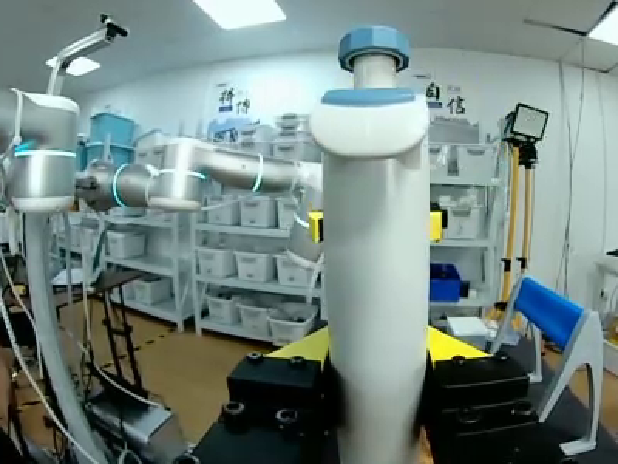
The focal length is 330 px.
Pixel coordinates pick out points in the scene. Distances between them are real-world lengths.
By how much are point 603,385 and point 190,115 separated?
4.332 metres

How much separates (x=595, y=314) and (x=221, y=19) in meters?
2.869

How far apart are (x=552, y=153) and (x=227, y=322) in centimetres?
315.9

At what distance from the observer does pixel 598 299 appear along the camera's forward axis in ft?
6.654

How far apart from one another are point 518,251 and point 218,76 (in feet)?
10.910

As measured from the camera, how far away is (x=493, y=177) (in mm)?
1949

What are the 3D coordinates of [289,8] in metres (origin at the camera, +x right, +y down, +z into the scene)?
(-0.239, -1.687, 2.087)

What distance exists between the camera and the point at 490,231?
223.4 cm

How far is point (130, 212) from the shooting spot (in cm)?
297.2

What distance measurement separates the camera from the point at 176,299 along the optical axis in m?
2.707

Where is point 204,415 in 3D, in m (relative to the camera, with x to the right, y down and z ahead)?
(-0.639, 1.019, 1.572)

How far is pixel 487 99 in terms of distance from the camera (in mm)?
2328

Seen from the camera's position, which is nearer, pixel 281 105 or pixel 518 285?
pixel 518 285

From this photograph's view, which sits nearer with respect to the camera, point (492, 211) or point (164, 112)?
point (492, 211)

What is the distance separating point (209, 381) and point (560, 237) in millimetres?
2991

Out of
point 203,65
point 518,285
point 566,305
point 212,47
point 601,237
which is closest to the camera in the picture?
point 566,305

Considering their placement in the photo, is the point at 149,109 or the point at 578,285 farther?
the point at 149,109

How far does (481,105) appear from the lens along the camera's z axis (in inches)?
92.54

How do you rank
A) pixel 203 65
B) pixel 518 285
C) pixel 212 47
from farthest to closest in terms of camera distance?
1. pixel 203 65
2. pixel 212 47
3. pixel 518 285

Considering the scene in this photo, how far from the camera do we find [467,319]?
2.921 feet

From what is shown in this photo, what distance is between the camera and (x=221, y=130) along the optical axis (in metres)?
3.053

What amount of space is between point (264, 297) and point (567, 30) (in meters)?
3.347

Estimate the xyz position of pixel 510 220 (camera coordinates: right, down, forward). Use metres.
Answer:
(1.257, -0.060, 1.769)
